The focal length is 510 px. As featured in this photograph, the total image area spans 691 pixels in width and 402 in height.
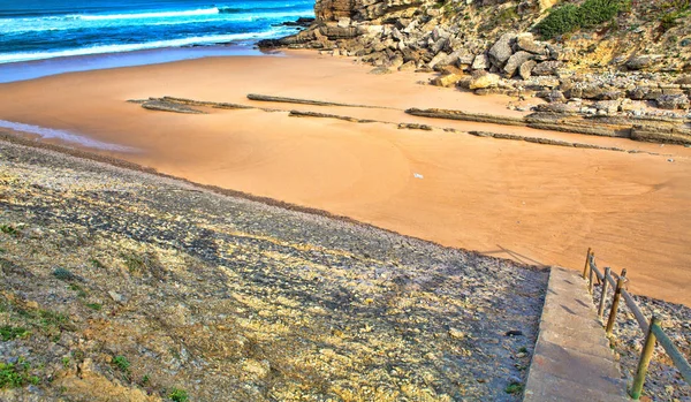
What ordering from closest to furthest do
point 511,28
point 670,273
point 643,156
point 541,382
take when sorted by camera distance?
point 541,382
point 670,273
point 643,156
point 511,28

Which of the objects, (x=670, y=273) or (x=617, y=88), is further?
(x=617, y=88)

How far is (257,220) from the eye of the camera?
984 centimetres

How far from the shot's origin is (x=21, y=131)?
17.3 metres

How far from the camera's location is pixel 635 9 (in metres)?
25.6

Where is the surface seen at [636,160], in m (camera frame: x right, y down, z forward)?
(8.55, -1.19, 14.87)

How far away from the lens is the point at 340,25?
1555 inches

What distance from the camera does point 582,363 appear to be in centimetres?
517

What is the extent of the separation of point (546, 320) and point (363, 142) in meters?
11.3

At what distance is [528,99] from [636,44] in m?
7.13

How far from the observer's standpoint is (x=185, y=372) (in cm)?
451

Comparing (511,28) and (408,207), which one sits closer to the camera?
(408,207)

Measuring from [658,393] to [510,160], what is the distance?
10820 mm

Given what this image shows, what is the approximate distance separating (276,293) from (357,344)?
1.50 meters

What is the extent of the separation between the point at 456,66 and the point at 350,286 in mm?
23090

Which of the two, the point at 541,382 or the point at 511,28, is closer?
the point at 541,382

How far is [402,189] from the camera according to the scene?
13.3 meters

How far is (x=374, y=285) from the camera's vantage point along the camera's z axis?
7.34 m

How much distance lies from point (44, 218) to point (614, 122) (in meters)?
17.0

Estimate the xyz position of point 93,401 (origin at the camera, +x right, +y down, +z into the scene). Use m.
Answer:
(-1.90, 1.51, 3.82)

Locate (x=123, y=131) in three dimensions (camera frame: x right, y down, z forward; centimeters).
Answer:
(-786, -245, 1794)

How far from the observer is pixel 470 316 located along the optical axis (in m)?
6.67

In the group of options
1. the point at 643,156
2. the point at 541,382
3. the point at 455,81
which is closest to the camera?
the point at 541,382
